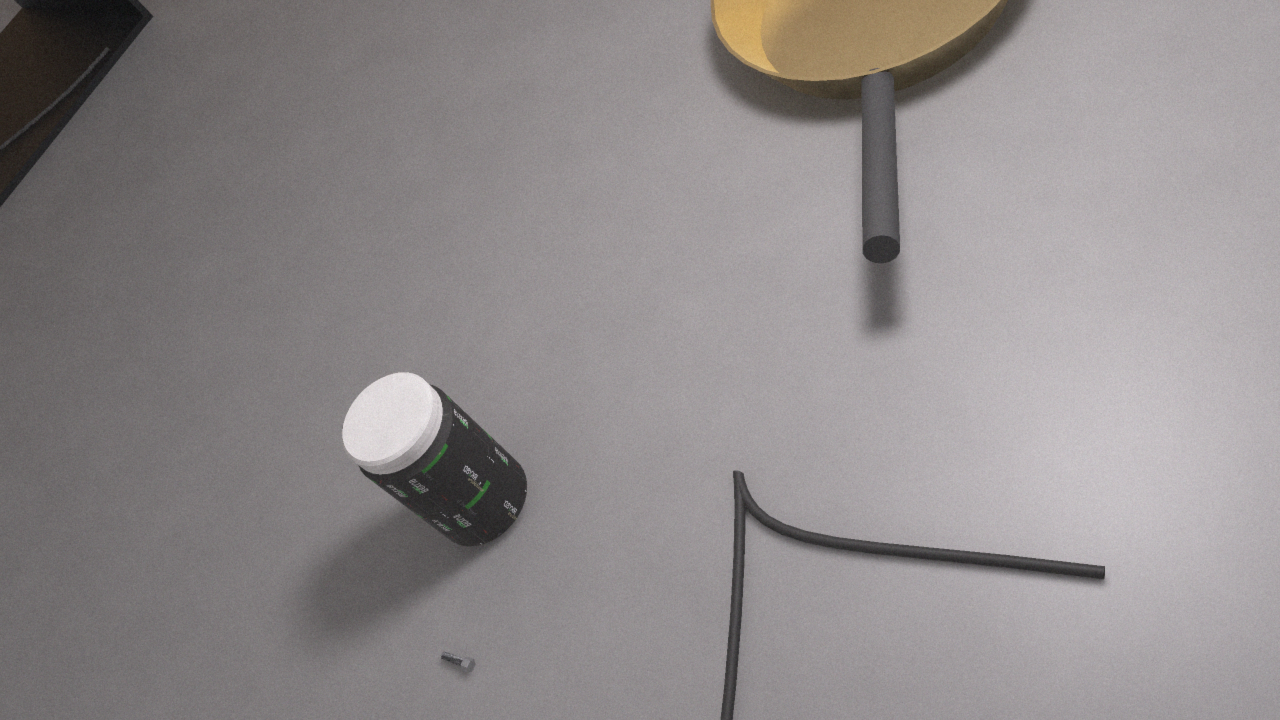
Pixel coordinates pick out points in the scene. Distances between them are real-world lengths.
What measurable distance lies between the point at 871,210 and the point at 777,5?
0.992ft

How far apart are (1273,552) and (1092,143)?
0.285 m

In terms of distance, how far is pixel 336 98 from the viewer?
3.557 feet

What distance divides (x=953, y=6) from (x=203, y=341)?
666mm

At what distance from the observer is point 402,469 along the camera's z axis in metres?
0.657

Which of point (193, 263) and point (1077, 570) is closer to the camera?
point (1077, 570)

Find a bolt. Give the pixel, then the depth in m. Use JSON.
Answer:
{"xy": [457, 660], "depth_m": 0.693}

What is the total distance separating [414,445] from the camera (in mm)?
646

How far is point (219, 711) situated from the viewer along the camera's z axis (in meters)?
0.753

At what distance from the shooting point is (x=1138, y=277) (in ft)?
2.143

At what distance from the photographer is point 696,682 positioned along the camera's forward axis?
24.83 inches

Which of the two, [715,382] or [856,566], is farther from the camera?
[715,382]

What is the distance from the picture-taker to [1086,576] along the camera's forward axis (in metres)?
0.574

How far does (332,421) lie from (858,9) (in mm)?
507

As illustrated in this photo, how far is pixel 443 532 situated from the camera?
722 millimetres

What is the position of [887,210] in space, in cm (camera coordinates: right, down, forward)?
(14.5, -8.8, 66.2)

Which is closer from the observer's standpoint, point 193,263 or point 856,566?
point 856,566

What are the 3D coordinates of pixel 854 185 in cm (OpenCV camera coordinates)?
(14.7, -12.0, 77.3)
